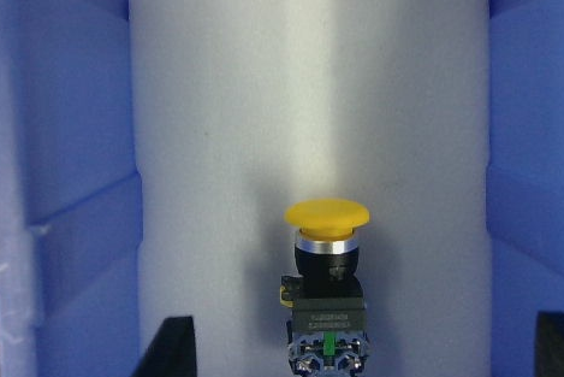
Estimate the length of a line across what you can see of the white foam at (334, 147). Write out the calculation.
Actual size ≈ 17.4 cm
Opposite edges: (137, 149), (487, 147)
Size in the image = √((487 - 137)² + (149 - 147)²) = 350 px
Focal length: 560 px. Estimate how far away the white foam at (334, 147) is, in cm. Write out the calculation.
Distance = focal length × actual size / size in the image = 560 × 17.4 / 350 = 27.8 cm
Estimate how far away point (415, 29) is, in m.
0.279
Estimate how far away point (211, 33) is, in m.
0.274
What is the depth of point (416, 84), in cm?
28.0
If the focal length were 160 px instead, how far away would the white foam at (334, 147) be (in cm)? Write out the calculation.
Distance = focal length × actual size / size in the image = 160 × 17.4 / 350 = 8.0 cm
